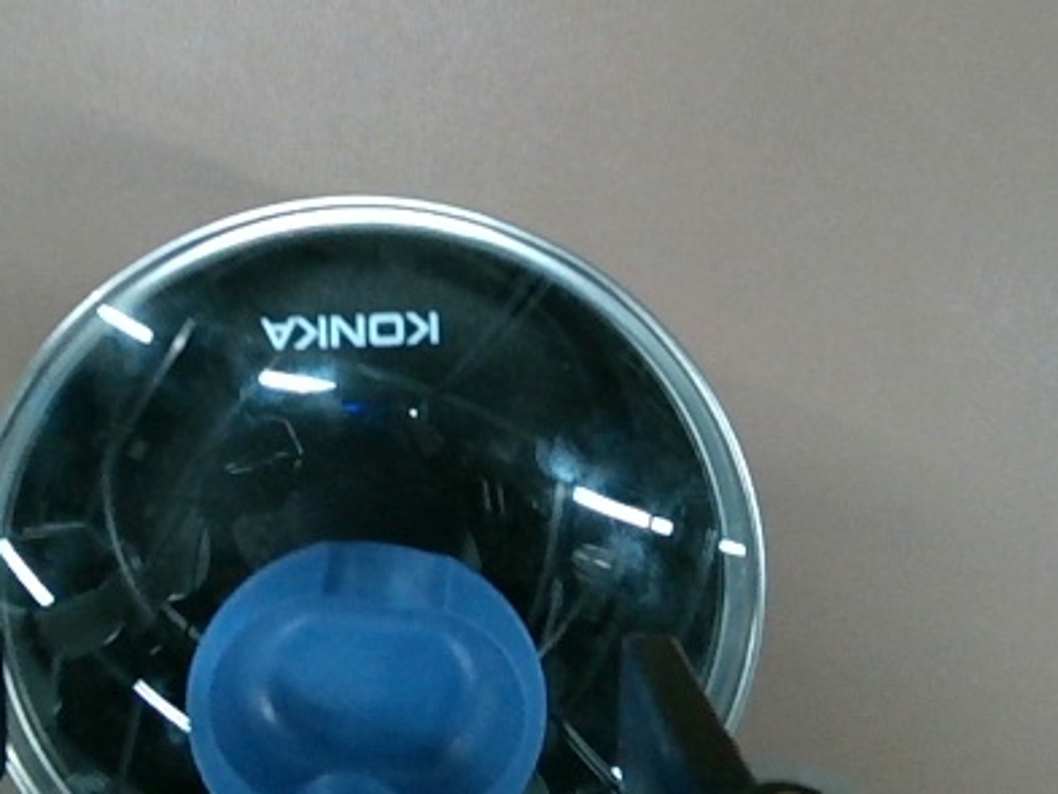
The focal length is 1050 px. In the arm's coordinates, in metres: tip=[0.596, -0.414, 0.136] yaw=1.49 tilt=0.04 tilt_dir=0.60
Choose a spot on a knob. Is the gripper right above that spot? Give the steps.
Knob: at (367, 693)
Going straight down, the gripper lands at: (319, 630)
Offset right in the image ≈ 0.008 m
Offset up in the image ≈ -0.010 m
Image right, in the arm's axes = (cos(yaw), sin(yaw)) = (cos(1.49), sin(1.49)) = (0.081, 0.997)
Image up, in the arm's axes = (-sin(yaw), cos(yaw)) = (-0.997, 0.081)
Move = offset right × image right + offset up × image up = 0.008 × (0.081, 0.997) + (-0.010) × (-0.997, 0.081) = (0.011, 0.007) m
Target = tip + move = (0.596, -0.414) + (0.011, 0.007) = (0.607, -0.407) m
Distance to move = √(0.011² + 0.007²) = 0.013 m
Lined up (within 0.02 m)? 0.013 < 0.02, so yes
